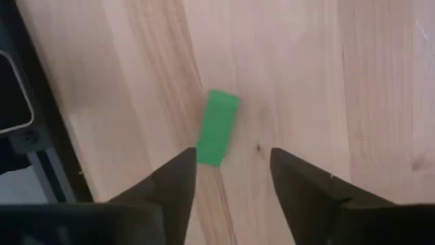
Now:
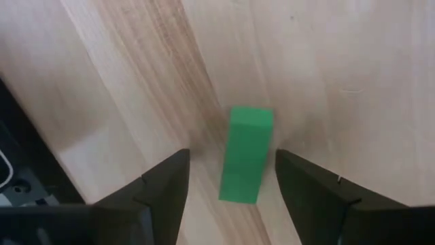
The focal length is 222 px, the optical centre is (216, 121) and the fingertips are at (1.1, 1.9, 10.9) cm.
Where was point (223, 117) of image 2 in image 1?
[203, 95]
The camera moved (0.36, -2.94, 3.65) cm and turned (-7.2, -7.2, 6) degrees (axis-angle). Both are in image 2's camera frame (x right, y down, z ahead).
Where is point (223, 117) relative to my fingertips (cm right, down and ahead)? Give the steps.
In image 1: (203, 95)
Lens distortion: small
With the camera's turn undone = (203, 95) rotated by (7.2, 7.2, -6) degrees = (227, 66)
Parallax in y = 66 − 117 = -51 px
Pixels from centre = 66 − 121 = -55 px
Depth = (focal length × move down − pixels from centre × move ahead) / parallax = (222 × (-2.94) − (-55) × 3.65) / (-51) = (-652.68 − (-200.75)) / (-51) = -451.93 / (-51) = 8.9 cm
Right of the camera = (x − centre x) × depth / focal length = (223 − 216) × 8.9 / 222 = 0.3 cm
Down from the camera = (y − centre y) × depth / focal length = (117 − 121) × 8.9 / 222 = -0.2 cm
From the fingertips = (right, down, depth) − fingertips = (0.3, -0.2, 8.9) − (1.1, 1.9, 10.9) = (-0.8, -2.1, -2.0) cm
Would closing now pinch that exact spot? no
